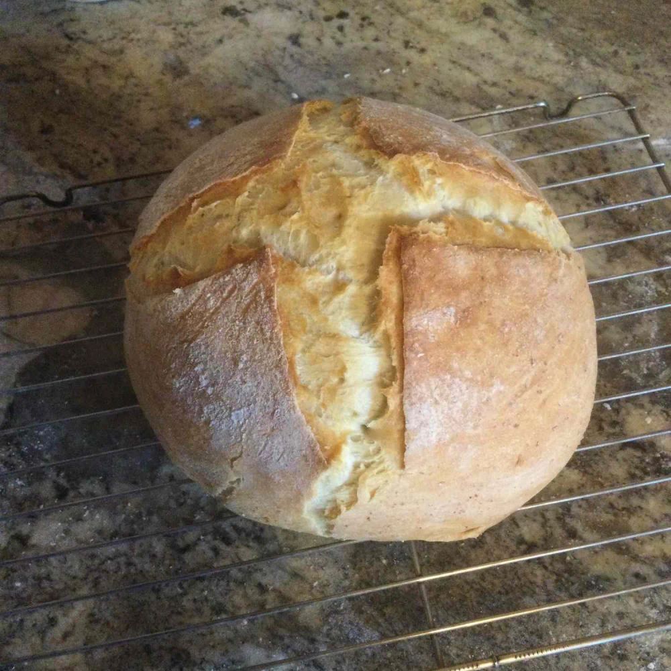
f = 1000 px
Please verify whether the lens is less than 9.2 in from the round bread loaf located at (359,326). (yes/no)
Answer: no
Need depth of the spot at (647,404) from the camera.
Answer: 22.6 in
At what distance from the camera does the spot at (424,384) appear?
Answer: 17.0 in
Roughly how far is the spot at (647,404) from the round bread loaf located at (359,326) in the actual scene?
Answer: 8.7 in
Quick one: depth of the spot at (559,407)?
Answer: 18.1 in
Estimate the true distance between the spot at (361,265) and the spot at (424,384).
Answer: 2.4 in
